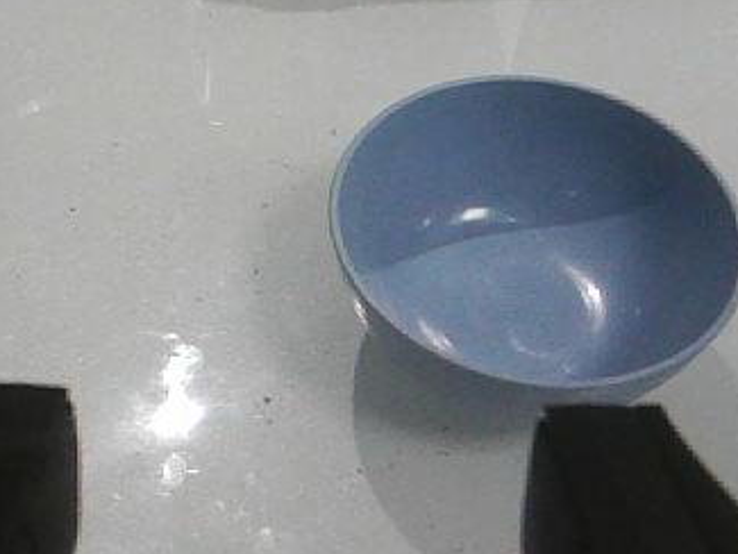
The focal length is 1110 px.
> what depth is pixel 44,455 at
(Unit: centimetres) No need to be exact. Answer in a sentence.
Pixel 44,455 lies at roughly 10 cm from the camera.
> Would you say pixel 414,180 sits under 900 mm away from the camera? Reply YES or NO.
YES.
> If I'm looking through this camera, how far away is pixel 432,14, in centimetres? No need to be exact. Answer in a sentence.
The distance from the camera to pixel 432,14 is 51 cm.
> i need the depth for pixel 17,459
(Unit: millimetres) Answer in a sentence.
Relative to the camera, pixel 17,459 sits at a depth of 100 mm.
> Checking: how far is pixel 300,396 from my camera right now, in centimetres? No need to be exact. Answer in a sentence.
Pixel 300,396 is at a depth of 38 cm.
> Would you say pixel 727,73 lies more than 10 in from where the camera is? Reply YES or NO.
YES.
